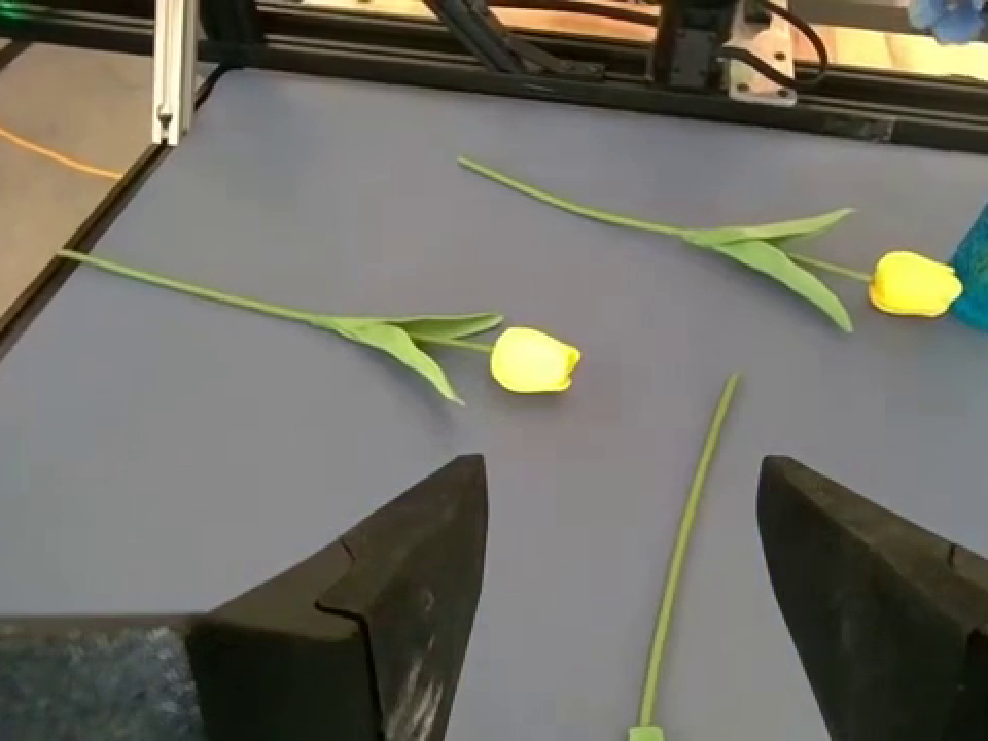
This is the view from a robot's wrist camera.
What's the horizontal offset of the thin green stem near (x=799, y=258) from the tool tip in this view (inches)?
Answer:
5.4 right
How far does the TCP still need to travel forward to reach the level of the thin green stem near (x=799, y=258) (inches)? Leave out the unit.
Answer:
12.8
